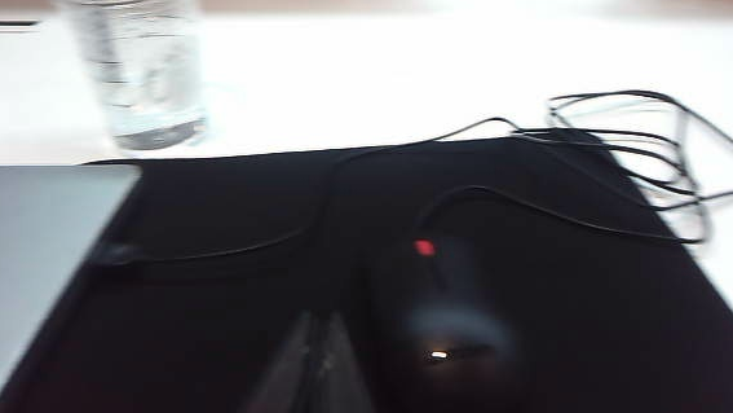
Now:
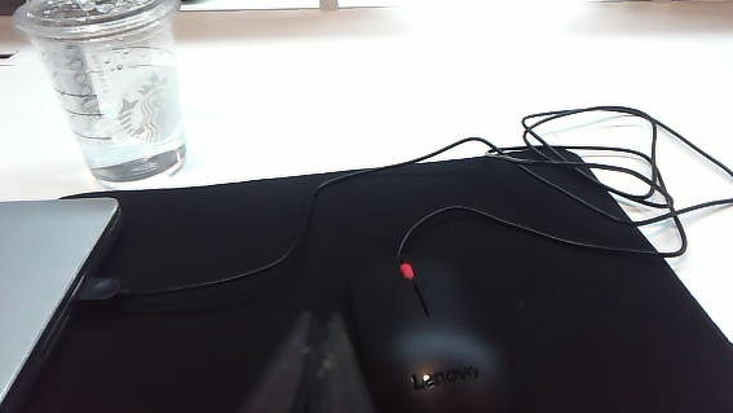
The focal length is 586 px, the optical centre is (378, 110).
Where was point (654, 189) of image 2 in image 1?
[678, 175]
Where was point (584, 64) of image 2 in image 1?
[612, 47]
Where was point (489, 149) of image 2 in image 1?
[511, 130]
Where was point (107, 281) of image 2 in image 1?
[125, 247]
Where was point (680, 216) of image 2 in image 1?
[704, 203]
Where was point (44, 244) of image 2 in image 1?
[66, 207]
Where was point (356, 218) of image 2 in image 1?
[373, 193]
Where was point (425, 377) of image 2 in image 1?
[438, 352]
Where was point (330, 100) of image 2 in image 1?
[351, 76]
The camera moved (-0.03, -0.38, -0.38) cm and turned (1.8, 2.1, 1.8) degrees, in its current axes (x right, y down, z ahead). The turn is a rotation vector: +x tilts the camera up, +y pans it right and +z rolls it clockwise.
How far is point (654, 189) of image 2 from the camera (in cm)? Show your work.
In image 1: (678, 175)
Lens distortion: small
Corrected for the turn = (678, 175) rotated by (-1.8, -2.1, -1.8) degrees = (655, 183)
Shift in y = 183 − 189 = -6 px, too small to triangulate
Depth ≈ 39.1 cm
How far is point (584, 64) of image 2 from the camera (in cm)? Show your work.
In image 1: (612, 47)
Lens distortion: small
Corrected for the turn = (612, 47) rotated by (-1.8, -2.1, -1.8) degrees = (585, 59)
Shift in y = 59 − 64 = -5 px, too small to triangulate
Depth ≈ 57.8 cm
